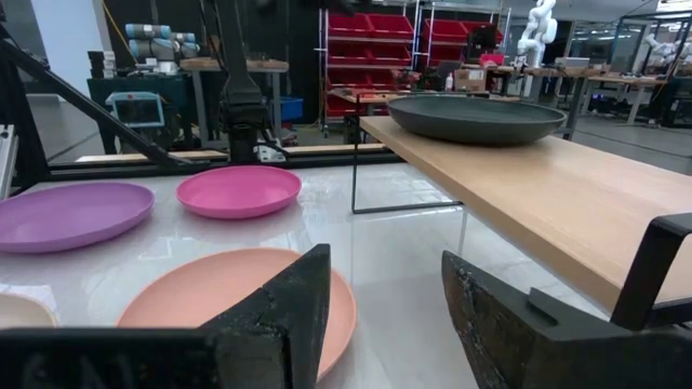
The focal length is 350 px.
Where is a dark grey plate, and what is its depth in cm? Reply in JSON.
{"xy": [446, 120], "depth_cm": 32.8}
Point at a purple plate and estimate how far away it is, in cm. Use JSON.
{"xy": [63, 217], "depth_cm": 47.3}
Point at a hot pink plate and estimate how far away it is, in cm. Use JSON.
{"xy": [241, 192], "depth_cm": 57.6}
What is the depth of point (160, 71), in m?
2.299
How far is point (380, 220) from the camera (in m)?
0.512
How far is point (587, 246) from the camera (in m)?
0.178
